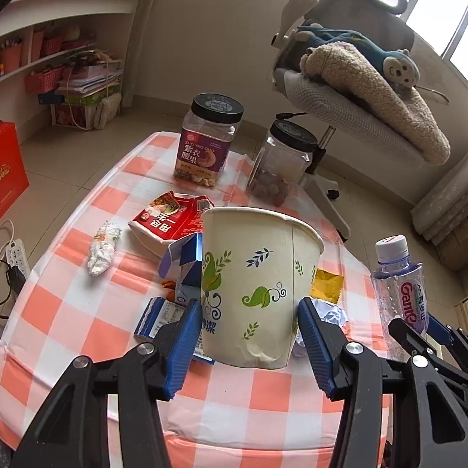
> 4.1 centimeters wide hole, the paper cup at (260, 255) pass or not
no
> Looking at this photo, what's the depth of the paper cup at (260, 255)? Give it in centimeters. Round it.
The depth is 10 centimeters.
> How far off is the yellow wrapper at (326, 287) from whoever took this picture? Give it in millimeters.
384 millimeters or so.
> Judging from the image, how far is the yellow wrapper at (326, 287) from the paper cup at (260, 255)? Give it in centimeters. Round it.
Approximately 31 centimeters.
